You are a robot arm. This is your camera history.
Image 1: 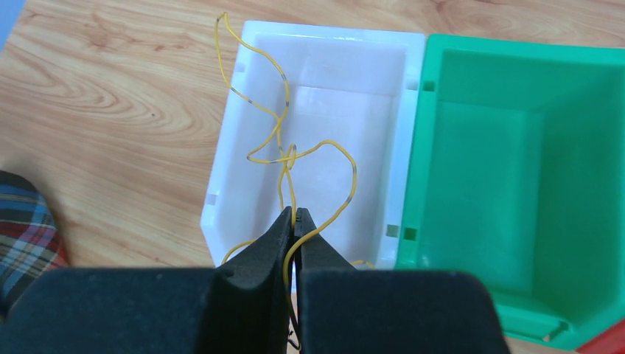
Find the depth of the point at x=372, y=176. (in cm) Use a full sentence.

Measured from the camera, the point at x=372, y=176 is 26.3 cm away.

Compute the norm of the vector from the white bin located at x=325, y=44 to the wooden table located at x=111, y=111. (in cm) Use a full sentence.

The white bin located at x=325, y=44 and the wooden table located at x=111, y=111 are 23.1 cm apart.

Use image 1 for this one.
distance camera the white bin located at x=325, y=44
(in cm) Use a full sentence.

The range from the camera to the white bin located at x=325, y=44 is 20.8 cm.

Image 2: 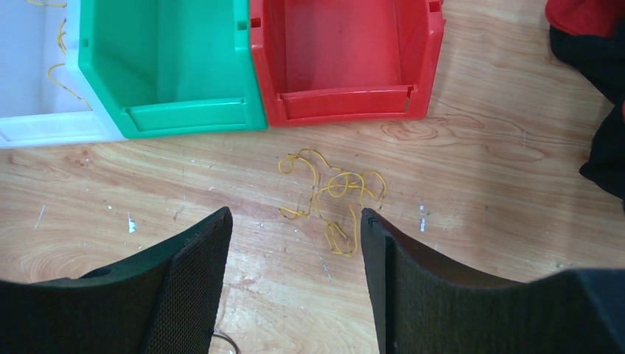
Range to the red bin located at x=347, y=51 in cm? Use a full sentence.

The distance from the camera to the red bin located at x=347, y=51 is 27.6 cm.

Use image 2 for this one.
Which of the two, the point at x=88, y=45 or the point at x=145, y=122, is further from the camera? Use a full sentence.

As for the point at x=88, y=45 and the point at x=145, y=122, the farther away is the point at x=145, y=122.

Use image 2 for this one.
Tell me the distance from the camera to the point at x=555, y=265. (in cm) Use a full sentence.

In camera coordinates, the point at x=555, y=265 has a depth of 24.3 cm.

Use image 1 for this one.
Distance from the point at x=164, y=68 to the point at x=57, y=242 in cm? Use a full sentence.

Taking depth into account, the point at x=57, y=242 and the point at x=164, y=68 are 18.7 cm apart.

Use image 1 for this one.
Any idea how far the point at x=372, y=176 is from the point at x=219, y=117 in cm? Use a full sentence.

The segment joining the point at x=372, y=176 and the point at x=219, y=117 has a length of 14.9 cm.

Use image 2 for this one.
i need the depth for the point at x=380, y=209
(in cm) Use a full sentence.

In camera coordinates, the point at x=380, y=209 has a depth of 26.1 cm.

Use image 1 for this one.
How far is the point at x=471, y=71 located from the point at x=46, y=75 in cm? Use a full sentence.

The distance from the point at x=471, y=71 to the point at x=46, y=75 is 40.1 cm.

